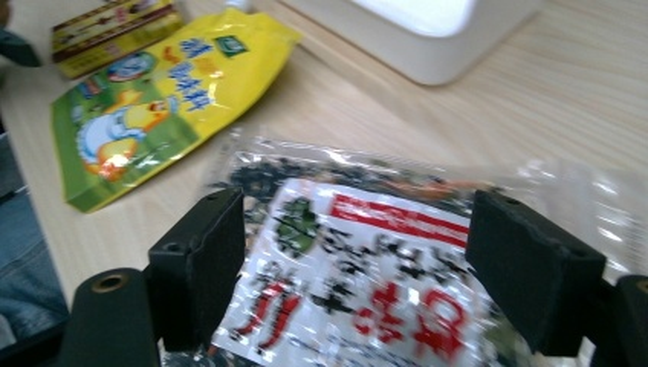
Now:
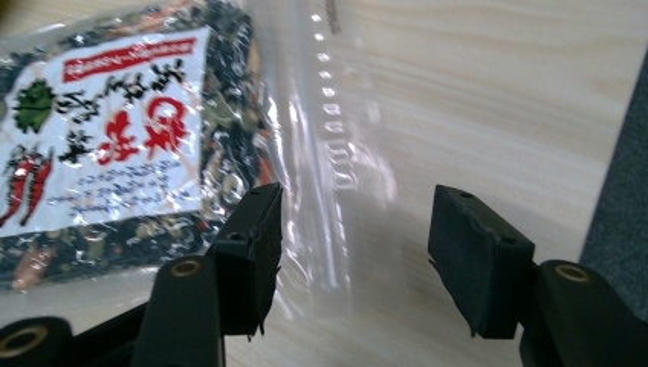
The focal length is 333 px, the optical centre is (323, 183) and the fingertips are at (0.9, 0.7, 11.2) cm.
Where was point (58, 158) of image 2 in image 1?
[311, 297]
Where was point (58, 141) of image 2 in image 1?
[315, 279]
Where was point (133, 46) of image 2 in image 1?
[413, 213]
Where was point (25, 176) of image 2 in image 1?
[271, 297]
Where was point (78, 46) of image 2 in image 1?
[352, 184]
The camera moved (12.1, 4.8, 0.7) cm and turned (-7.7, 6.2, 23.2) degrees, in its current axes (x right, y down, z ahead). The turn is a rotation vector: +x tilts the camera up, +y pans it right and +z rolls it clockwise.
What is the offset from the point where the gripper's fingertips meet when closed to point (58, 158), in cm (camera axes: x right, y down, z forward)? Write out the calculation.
Match in image 1: (311, 297)
Lens distortion: small
Without the rotation = (311, 297) rotated by (7.7, -6.2, -23.2) degrees = (312, 253)
Shift in x = 312 − 58 = 254 px
Pixels from centre = 312 − 323 = -11 px
Depth = (focal length × move right − pixels from centre × move ahead) ÷ shift = (333 × 12.1 − (-11) × 0.7) ÷ 254 = (4029.3 − (-7.7)) ÷ 254 = 4037 ÷ 254 = 15.9 cm
Right of the camera = (x − centre x) × depth ÷ focal length = (58 − 323) × 15.9 ÷ 333 = -12.7 cm
Down from the camera = (y − centre y) × depth ÷ focal length = (158 − 183) × 15.9 ÷ 333 = -1.2 cm
From the fingertips = (right, down, depth) − fingertips = (-12.7, -1.2, 15.9) − (0.9, 0.7, 11.2) = (-13.6, -1.9, 4.7) cm
If I closed now, would that point be between the fingertips? no
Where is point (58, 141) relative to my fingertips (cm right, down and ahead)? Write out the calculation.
Match in image 1: (315, 279)
Lens distortion: small
Without the rotation = (315, 279) rotated by (7.7, -6.2, -23.2) degrees = (309, 236)
Shift in x = 309 − 58 = 251 px
Pixels from centre = 309 − 323 = -14 px
Depth = (focal length × move right − pixels from centre × move ahead) ÷ shift = (333 × 12.1 − (-14) × 0.7) ÷ 251 = (4029.3 − (-9.8)) ÷ 251 = 4039.1 ÷ 251 = 16.1 cm
Right of the camera = (x − centre x) × depth ÷ focal length = (58 − 323) × 16.1 ÷ 333 = -12.8 cm
Down from the camera = (y − centre y) × depth ÷ focal length = (141 − 183) × 16.1 ÷ 333 = -2.0 cm
From the fingertips = (right, down, depth) − fingertips = (-12.8, -2.0, 16.1) − (0.9, 0.7, 11.2) = (-13.7, -2.7, 4.9) cm
If I closed now, would that point be between the fingertips? no
